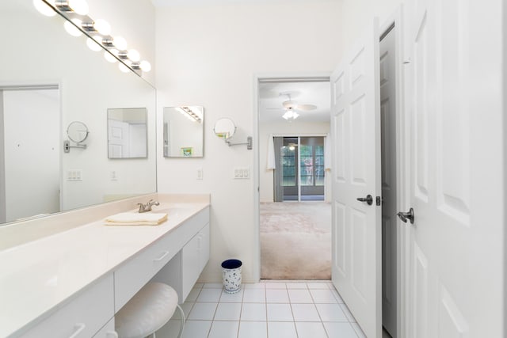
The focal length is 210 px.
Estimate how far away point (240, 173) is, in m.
1.971
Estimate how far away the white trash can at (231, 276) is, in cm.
182.4
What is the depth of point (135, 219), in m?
1.265
